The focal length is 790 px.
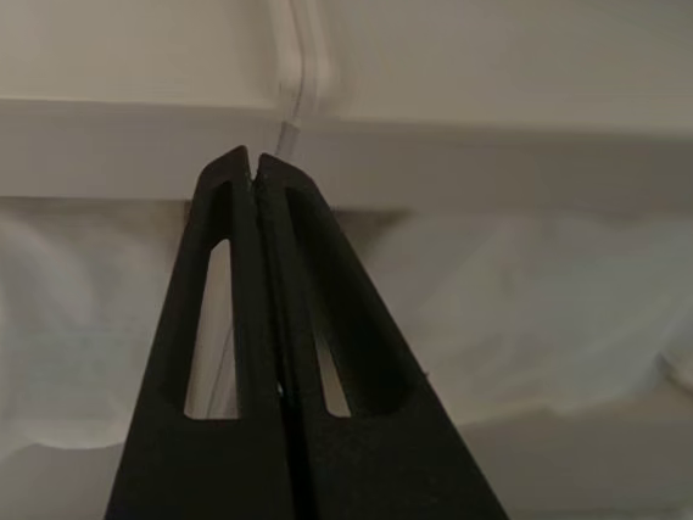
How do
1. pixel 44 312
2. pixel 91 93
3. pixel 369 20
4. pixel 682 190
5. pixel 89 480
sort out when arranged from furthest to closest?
pixel 89 480
pixel 44 312
pixel 682 190
pixel 369 20
pixel 91 93

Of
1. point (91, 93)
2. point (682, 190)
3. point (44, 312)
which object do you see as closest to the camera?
point (91, 93)

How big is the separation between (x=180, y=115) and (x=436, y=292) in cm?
46.1

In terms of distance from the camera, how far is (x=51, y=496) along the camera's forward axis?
1.011 meters

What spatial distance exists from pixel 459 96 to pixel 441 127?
0.027m

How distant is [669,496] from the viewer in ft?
4.328

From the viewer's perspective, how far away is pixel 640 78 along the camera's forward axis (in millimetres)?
589

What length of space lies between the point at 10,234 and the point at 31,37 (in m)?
0.297

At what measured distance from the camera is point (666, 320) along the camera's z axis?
3.153ft

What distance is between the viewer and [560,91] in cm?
56.0

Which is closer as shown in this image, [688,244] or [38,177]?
[38,177]

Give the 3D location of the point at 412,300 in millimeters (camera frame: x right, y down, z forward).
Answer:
(63, 40, 861)

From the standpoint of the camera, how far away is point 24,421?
0.807 m

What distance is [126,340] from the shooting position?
83.0 centimetres

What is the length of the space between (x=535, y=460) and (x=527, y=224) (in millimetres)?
417

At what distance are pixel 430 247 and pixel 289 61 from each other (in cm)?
36.9

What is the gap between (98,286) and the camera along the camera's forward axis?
0.783 meters

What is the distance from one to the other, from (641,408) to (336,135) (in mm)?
690

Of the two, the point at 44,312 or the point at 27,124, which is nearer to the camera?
the point at 27,124

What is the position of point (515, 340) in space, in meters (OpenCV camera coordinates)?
(0.178, 0.086, 0.934)

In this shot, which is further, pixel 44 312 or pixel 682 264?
pixel 682 264

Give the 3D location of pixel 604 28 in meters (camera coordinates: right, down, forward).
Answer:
(0.181, -0.169, 0.612)

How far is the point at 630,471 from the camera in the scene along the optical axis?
119.3 centimetres
